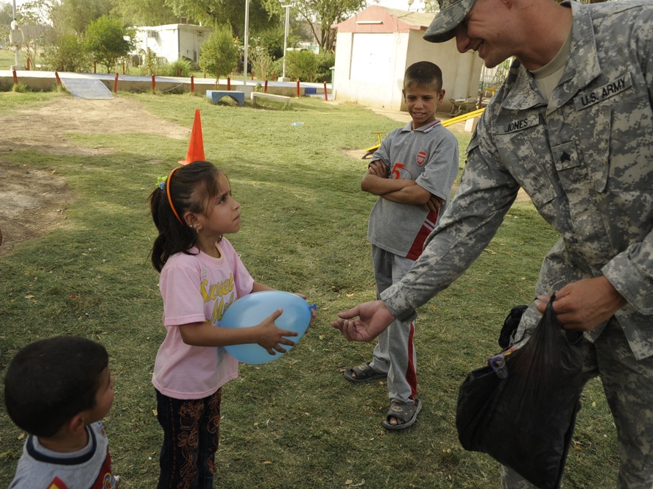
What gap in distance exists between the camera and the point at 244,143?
12.2 meters

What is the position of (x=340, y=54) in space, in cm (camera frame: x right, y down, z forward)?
(58, -794, 2405)

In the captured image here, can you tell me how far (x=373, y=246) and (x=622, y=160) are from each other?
191 centimetres

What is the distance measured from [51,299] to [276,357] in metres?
2.82

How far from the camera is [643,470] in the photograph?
1.99 metres

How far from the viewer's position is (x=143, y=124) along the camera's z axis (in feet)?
45.4

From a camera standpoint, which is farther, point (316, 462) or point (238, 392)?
point (238, 392)

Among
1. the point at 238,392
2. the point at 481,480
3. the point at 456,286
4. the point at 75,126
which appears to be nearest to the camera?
the point at 481,480

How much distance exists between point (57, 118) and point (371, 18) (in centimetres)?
1269

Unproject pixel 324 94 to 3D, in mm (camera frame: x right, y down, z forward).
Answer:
(-103, -6937, 26563)

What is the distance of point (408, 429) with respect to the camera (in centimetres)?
337

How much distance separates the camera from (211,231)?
238 cm

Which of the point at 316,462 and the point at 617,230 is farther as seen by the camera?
the point at 316,462

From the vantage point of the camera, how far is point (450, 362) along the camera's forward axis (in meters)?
4.09

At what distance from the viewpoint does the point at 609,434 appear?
3.40 metres

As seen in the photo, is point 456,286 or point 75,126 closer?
point 456,286

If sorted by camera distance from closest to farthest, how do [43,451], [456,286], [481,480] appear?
[43,451] → [481,480] → [456,286]

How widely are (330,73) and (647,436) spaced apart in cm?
3383

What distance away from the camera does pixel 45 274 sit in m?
5.04

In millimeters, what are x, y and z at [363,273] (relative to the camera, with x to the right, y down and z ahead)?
(355, 284, 5551)

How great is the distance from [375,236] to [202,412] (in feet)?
5.09

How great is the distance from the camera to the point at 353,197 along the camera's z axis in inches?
323

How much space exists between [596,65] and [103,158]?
9.26 meters
